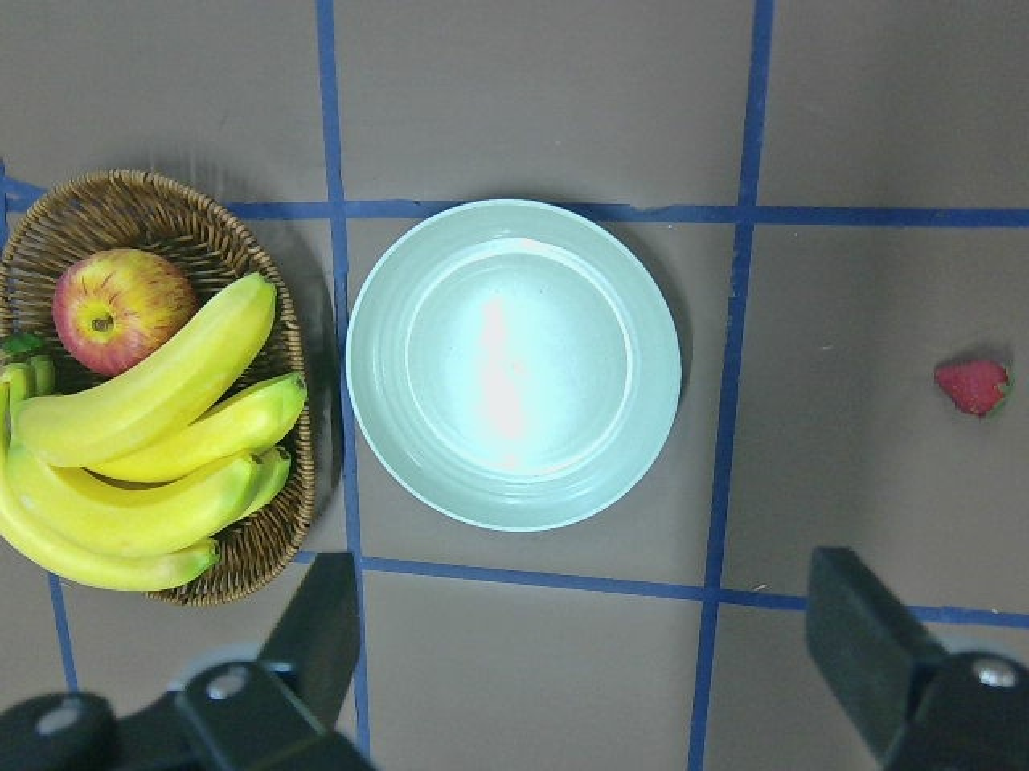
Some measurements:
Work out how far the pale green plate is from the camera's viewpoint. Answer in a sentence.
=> The photo places the pale green plate at a depth of 45.3 cm.
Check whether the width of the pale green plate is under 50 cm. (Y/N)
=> Y
